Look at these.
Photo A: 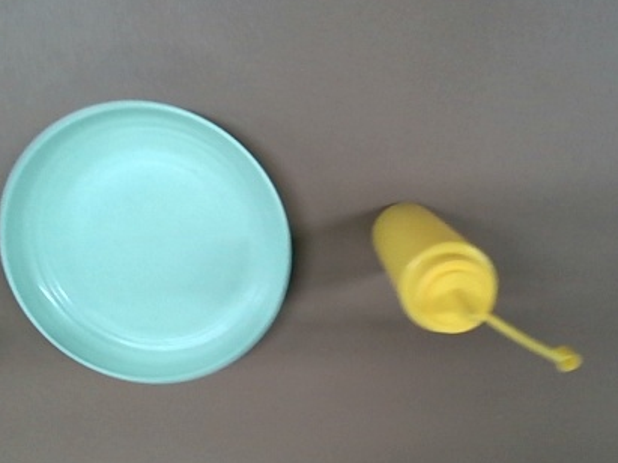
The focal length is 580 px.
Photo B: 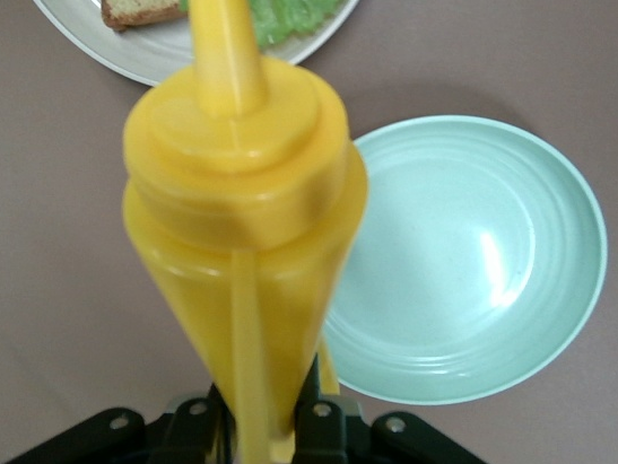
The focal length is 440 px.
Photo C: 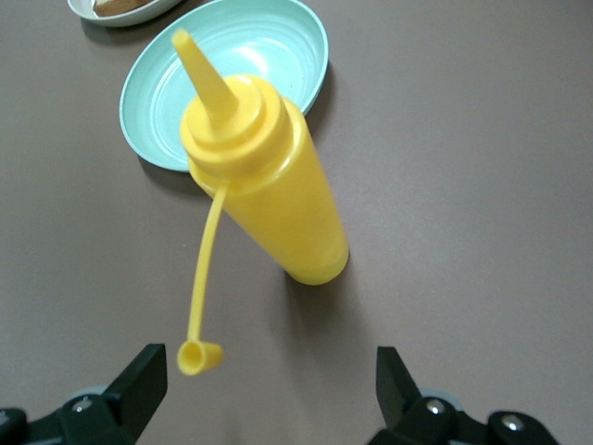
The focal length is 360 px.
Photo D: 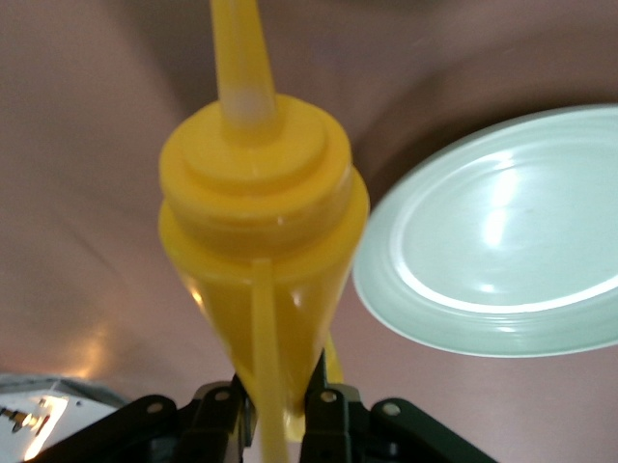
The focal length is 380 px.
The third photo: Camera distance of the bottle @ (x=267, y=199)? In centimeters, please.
Its depth is about 13.5 cm.

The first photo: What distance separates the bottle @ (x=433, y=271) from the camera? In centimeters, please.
It's about 28.1 cm away.

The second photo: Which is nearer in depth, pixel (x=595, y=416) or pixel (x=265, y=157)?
Pixel (x=265, y=157) is in front.

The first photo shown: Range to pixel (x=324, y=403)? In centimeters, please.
45.7 cm, roughly.

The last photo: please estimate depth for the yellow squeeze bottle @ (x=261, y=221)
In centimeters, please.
9.8 cm or so.

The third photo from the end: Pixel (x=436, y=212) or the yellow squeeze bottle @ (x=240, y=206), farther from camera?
That would be pixel (x=436, y=212).

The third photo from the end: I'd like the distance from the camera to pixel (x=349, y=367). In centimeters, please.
Estimated at 30.9 cm.

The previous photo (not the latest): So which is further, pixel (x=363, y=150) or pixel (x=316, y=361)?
Pixel (x=363, y=150) is the more distant one.

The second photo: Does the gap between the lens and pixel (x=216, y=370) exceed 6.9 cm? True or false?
True

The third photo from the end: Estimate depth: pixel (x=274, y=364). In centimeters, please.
It's about 10.4 cm away.

